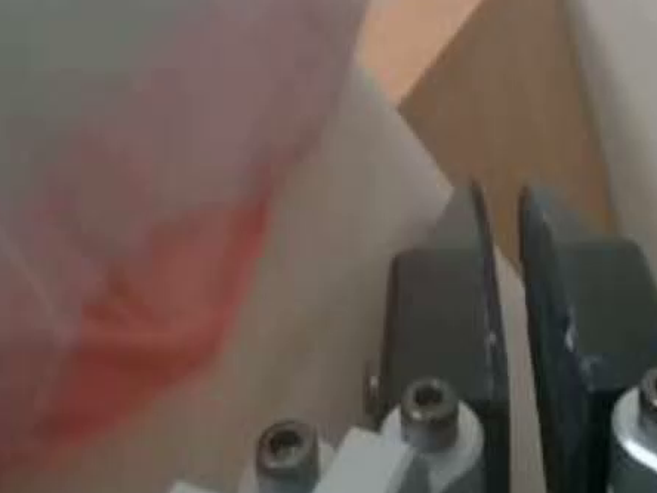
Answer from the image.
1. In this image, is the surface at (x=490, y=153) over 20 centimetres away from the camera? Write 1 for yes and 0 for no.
1
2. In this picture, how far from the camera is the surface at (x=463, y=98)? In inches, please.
Around 15.3 inches.
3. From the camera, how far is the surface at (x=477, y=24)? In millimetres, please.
Roughly 416 millimetres.
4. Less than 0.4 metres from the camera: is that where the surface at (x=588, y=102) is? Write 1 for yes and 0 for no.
0
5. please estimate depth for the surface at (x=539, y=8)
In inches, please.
About 20.3 inches.
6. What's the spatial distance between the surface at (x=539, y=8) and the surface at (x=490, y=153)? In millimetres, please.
About 154 millimetres, straight-line.
